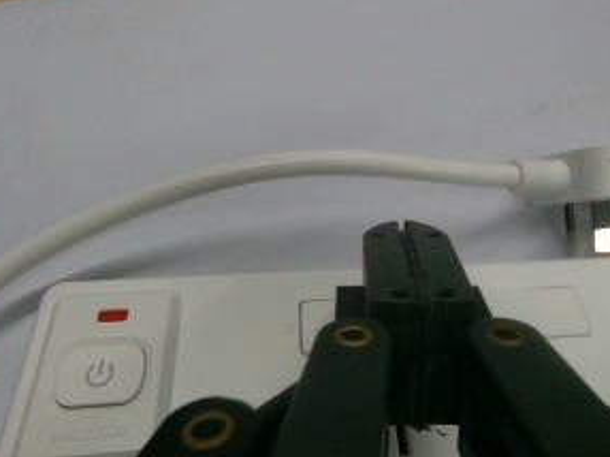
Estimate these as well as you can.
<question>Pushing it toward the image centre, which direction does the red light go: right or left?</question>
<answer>Right</answer>
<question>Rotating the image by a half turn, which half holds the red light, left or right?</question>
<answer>Right</answer>
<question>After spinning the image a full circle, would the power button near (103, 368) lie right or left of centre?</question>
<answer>Left</answer>
